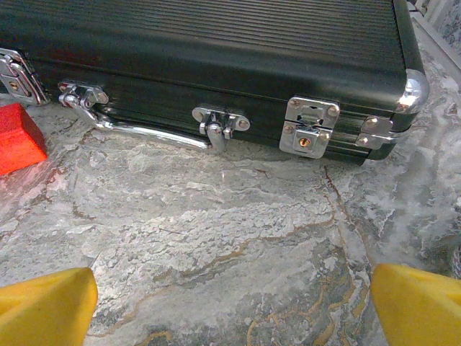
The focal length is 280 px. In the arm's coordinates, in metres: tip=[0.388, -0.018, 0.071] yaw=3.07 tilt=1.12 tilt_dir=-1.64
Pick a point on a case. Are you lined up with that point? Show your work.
Case: at (216, 50)
Spot straight below the gripper: (234, 317)
Offset right in the picture ≈ -0.008 m
Offset up in the picture ≈ 0.111 m
Picture right, in the arm's axes = (cos(yaw), sin(yaw)) = (cos(3.07), sin(3.07)) = (-0.997, 0.072)
Picture up, in the arm's axes = (-sin(yaw), cos(yaw)) = (-0.072, -0.997)
Move = offset right · picture right + offset up · picture up = -0.008 · (-0.997, 0.072) + 0.111 · (-0.072, -0.997) = (0.000, -0.111) m
Goal = tip + move = (0.388, -0.018) + (0.000, -0.111) = (0.388, -0.129) m
Length of the move = √(0.000² + (-0.111)²) = 0.111 m
Lined up (within 0.02 m)? 0.111 ≥ 0.02, so no
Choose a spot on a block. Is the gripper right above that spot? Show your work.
Block: at (18, 137)
Spot straight below the gripper: (234, 317)
Offset right in the picture ≈ -0.131 m
Offset up in the picture ≈ 0.095 m
Picture right, in the arm's axes = (cos(yaw), sin(yaw)) = (cos(3.07), sin(3.07)) = (-0.997, 0.072)
Picture up, in the arm's axes = (-sin(yaw), cos(yaw)) = (-0.072, -0.997)
Move = offset right · picture right + offset up · picture up = -0.131 · (-0.997, 0.072) + 0.095 · (-0.072, -0.997) = (0.124, -0.104) m
Goal = tip + move = (0.388, -0.018) + (0.124, -0.104) = (0.512, -0.122) m
Length of the move = √(0.124² + (-0.104)²) = 0.162 m
Lined up (within 0.02 m)? 0.162 ≥ 0.02, so no
